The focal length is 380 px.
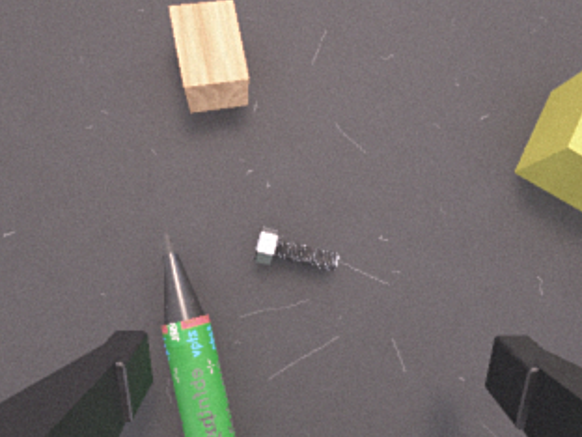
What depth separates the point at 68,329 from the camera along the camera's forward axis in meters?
0.139

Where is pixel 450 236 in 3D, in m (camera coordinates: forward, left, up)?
(0.169, -0.068, -0.009)

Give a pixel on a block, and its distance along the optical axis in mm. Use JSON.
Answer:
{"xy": [209, 55], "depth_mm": 151}

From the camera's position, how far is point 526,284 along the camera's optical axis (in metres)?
0.169

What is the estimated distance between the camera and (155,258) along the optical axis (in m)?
0.150

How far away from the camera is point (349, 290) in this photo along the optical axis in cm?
15.8

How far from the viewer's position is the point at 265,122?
0.554 ft

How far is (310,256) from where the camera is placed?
14.9cm

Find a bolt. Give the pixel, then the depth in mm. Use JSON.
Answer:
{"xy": [291, 251], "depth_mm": 148}

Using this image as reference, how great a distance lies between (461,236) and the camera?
0.170 m

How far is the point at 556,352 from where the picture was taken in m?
0.164

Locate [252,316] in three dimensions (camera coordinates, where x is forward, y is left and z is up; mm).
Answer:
(150, 16, -40)
